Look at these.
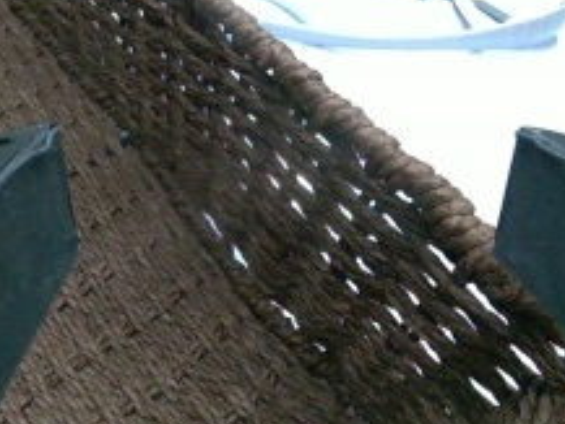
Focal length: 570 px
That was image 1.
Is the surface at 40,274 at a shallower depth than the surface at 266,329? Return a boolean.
True
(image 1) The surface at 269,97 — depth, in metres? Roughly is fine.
Approx. 0.16 metres.
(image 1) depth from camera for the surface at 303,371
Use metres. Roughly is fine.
Approx. 0.22 metres.
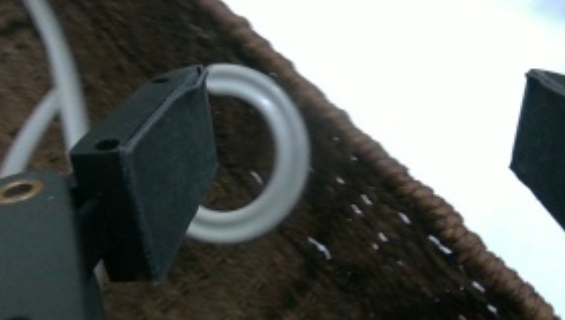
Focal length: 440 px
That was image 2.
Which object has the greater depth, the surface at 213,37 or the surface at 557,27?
The surface at 557,27.
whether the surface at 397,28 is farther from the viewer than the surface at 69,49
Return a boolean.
True
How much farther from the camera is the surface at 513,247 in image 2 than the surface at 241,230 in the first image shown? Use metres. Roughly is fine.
0.04 metres.
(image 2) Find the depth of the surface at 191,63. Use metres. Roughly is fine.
Approx. 0.21 metres.
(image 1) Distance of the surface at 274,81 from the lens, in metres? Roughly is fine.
Approx. 0.15 metres.
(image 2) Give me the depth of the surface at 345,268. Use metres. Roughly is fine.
Approx. 0.23 metres.
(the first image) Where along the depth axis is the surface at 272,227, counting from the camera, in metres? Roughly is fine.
Approx. 0.20 metres.
